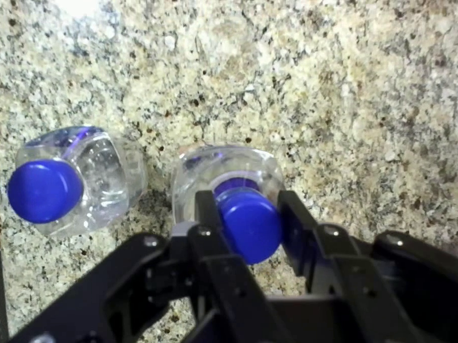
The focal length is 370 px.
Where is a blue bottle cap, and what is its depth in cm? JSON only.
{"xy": [253, 229], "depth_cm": 15.5}
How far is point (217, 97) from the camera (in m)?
0.343
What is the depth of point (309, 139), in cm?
34.6
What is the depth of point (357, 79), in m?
0.340
